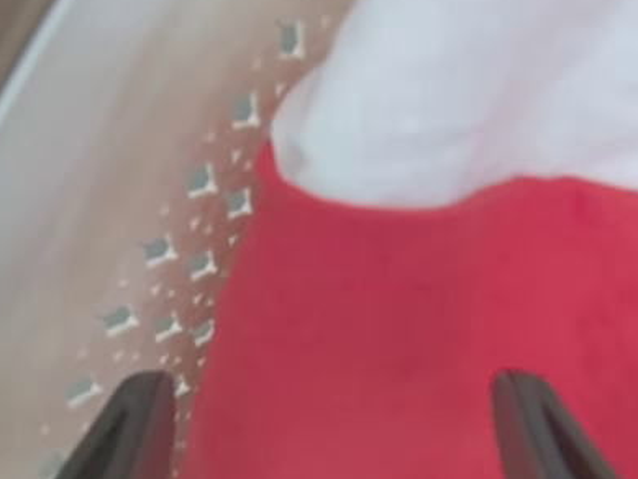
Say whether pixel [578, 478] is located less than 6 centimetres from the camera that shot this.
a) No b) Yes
a
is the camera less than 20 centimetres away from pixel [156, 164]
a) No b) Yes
b
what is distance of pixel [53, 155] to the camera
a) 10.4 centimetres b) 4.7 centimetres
a
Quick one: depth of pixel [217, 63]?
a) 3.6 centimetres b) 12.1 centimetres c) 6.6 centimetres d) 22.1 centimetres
b
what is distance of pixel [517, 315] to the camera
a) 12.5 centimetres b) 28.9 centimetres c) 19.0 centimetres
a
